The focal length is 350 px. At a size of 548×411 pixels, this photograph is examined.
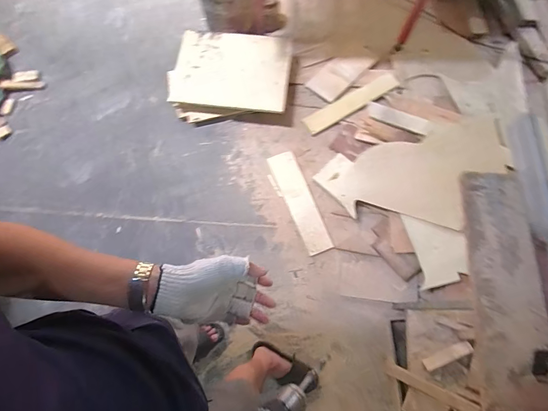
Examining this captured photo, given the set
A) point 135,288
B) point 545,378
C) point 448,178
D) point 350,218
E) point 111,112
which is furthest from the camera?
point 111,112

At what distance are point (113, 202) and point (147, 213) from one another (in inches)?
5.89

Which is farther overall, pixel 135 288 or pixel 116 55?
pixel 116 55

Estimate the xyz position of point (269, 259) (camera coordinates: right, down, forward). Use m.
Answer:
(-0.016, 0.218, 1.394)

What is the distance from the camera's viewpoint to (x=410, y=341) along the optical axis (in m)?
1.142

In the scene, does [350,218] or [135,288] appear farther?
[350,218]

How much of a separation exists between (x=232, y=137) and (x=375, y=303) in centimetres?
91.4

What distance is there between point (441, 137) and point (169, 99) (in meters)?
1.130

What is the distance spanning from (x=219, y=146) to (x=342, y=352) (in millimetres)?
975

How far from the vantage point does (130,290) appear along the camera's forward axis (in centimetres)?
42.0

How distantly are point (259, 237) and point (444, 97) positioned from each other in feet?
3.172

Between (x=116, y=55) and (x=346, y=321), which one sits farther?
(x=116, y=55)

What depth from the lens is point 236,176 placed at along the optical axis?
1.494 meters

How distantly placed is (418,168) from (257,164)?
2.143 feet

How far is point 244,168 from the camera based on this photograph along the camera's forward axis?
1509mm

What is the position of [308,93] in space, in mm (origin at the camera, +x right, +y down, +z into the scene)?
(158, -509, 1571)

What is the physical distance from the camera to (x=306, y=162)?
1501 mm

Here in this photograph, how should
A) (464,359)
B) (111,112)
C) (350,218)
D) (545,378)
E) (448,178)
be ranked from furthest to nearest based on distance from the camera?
(111,112) → (350,218) → (448,178) → (464,359) → (545,378)

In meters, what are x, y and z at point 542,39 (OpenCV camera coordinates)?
(1.152, -0.714, 1.489)

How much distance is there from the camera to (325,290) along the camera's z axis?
134.5 centimetres

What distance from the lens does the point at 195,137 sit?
154.1cm

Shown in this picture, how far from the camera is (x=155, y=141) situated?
1519mm

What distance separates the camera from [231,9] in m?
1.469
